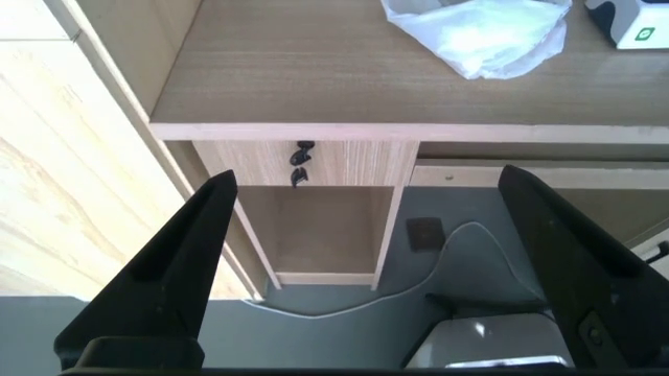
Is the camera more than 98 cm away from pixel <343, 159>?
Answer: nope
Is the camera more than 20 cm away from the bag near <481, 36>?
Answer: yep
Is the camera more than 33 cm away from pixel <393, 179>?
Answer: yep
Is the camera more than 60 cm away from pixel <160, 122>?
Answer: nope
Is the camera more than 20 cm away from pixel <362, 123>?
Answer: yep
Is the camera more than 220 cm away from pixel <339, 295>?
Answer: nope
